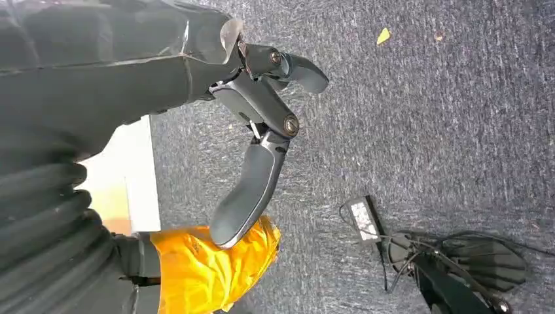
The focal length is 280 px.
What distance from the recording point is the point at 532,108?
0.480 m

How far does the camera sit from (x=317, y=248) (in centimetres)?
76.7

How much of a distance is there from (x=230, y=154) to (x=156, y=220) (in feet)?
1.903

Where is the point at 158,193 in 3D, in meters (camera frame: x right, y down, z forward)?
(-0.566, 0.164, 1.281)

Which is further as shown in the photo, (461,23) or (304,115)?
(304,115)

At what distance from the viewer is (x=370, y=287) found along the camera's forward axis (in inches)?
26.86

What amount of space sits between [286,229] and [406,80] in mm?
508

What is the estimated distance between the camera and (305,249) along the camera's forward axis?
0.791 meters

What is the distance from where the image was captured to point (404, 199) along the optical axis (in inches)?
24.48

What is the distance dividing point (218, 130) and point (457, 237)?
30.22 inches

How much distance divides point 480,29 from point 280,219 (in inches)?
25.65

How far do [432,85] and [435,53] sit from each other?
6.2 centimetres

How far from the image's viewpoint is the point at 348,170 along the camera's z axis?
2.287ft

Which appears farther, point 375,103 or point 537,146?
point 375,103

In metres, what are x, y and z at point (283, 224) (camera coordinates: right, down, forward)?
(0.002, 0.196, 0.836)

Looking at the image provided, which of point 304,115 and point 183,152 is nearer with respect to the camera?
point 304,115

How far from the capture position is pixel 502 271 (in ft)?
1.675

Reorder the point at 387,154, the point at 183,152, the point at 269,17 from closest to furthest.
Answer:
the point at 387,154, the point at 269,17, the point at 183,152

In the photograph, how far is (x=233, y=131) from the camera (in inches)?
37.21

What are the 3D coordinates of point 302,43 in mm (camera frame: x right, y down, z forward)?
(55, -307, 746)

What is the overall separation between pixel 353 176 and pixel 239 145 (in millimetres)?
411

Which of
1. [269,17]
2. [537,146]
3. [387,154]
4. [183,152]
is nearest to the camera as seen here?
[537,146]

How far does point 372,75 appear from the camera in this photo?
0.642 m
